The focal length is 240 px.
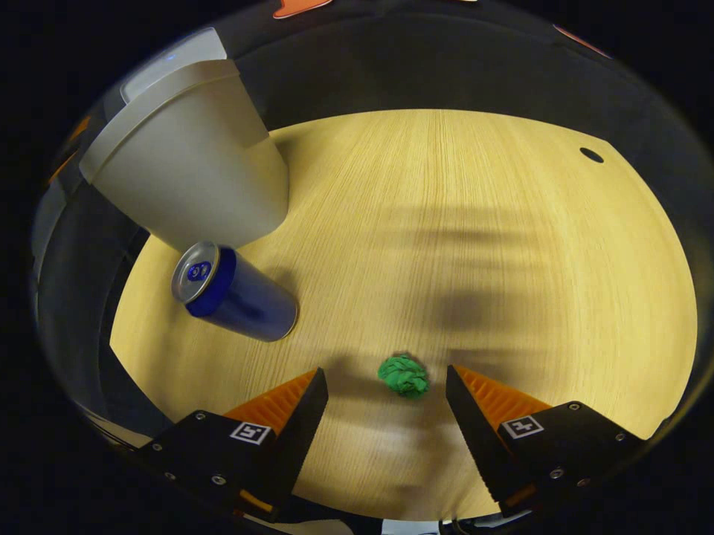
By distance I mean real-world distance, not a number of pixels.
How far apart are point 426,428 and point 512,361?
9.4 centimetres

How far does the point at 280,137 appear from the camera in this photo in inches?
19.93

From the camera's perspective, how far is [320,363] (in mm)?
193

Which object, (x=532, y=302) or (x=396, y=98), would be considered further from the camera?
(x=396, y=98)

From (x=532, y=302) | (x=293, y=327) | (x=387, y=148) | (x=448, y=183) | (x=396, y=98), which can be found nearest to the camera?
(x=532, y=302)

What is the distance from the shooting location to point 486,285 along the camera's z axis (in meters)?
0.185

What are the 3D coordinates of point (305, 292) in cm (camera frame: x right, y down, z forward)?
(-5.2, 2.8, 23.7)

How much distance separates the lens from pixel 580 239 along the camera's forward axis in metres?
0.182

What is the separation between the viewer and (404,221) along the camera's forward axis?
248 mm

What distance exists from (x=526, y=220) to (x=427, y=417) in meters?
0.240

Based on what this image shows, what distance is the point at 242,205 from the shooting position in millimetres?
252

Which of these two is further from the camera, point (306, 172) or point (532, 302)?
point (306, 172)

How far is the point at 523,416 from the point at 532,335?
114 mm

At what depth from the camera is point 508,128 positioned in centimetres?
32.2

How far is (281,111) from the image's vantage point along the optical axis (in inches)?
18.13

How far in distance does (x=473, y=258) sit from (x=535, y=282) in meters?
0.068

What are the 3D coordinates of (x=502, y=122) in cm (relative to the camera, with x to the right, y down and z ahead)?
(29.0, -34.9, 33.8)
